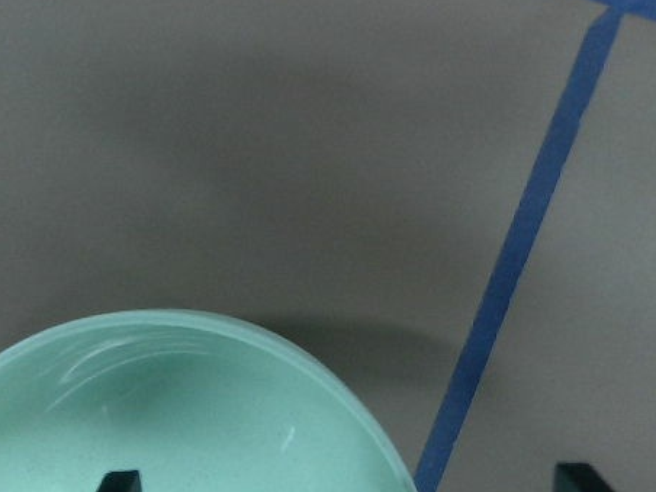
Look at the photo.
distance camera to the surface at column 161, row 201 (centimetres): 24
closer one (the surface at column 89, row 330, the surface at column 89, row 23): surface at column 89, row 330
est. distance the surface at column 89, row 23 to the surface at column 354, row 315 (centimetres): 14
